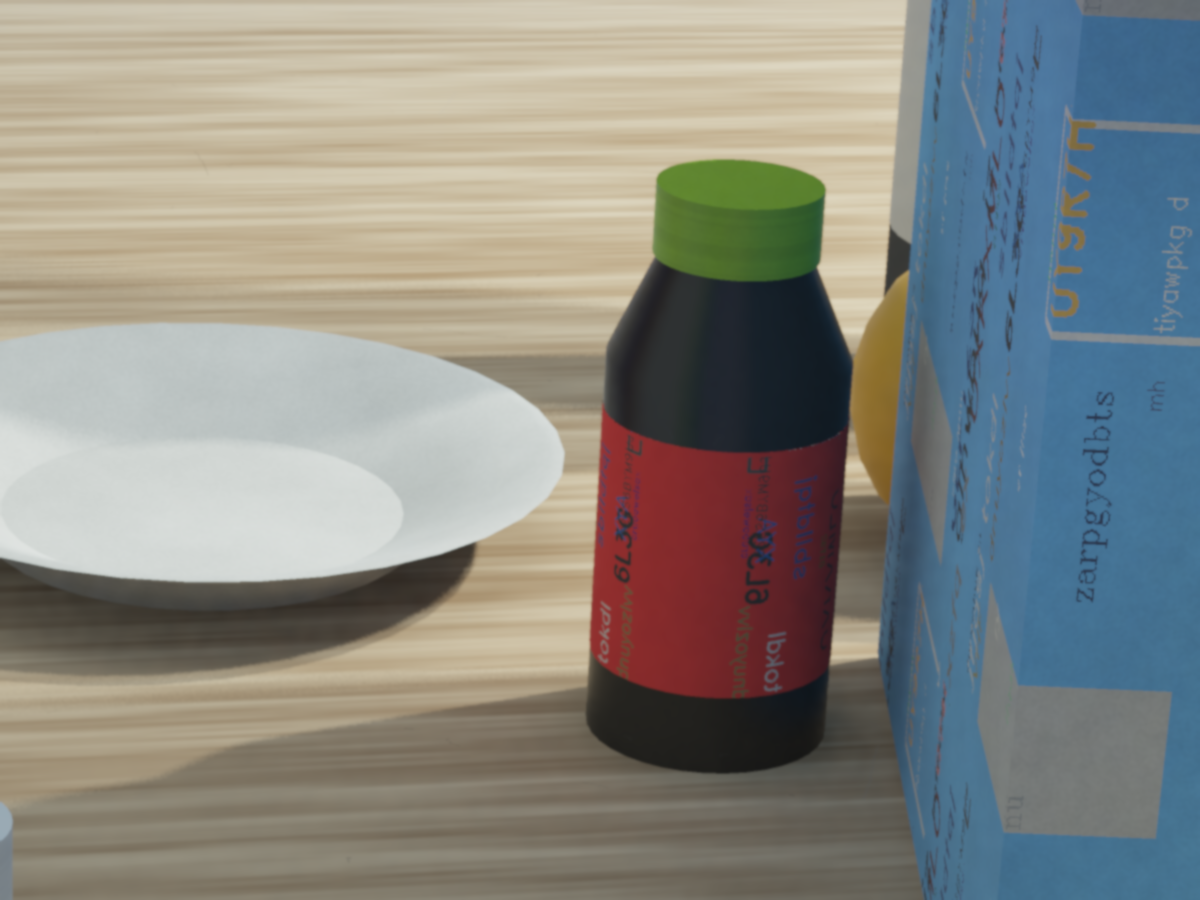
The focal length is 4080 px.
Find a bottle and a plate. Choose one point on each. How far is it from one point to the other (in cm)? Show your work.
Bottle: at (721, 480), depth ≈ 71.5 cm
Plate: at (250, 462), depth ≈ 85.7 cm
Difference across the image ≈ 9.5 cm
Depth difference = 85.7 - 71.5 = 14.2 cm
Distance = √(difference across the image² + depth difference²) = √(9.5² + 14.2²) = 17.1 cm
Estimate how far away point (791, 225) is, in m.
0.709
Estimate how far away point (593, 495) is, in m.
0.860
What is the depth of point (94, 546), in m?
0.809
